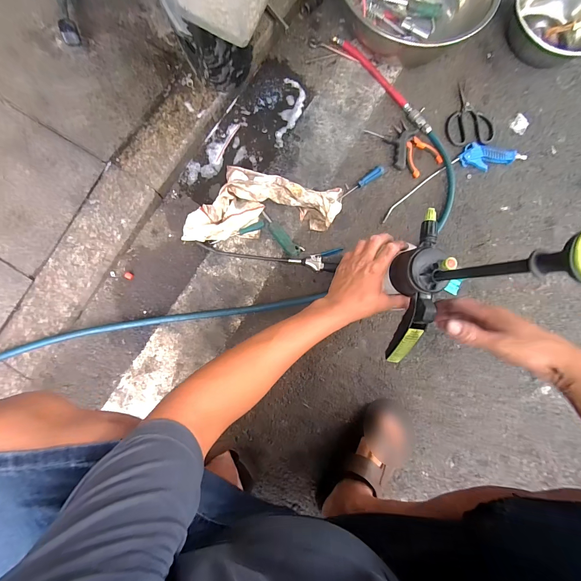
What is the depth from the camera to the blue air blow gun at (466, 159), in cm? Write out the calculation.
Opposite edges: (382, 220), (526, 155)
Real size across the view ≈ 38.9 cm
Size in pixels = √((526 - 382)² + (220 - 155)²) = 158 px
Focal length ≈ 290 px
Depth = focal length · real size / size in pixels = 290 · 38.9 / 158 = 71.4 cm
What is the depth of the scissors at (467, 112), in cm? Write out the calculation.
Opposite edges: (460, 82), (460, 146)
Real size across the view ≈ 16.7 cm
Size in pixels = 146 - 82 = 64 px
Depth = focal length · real size / size in pixels = 290 · 16.7 / 64 = 75.7 cm
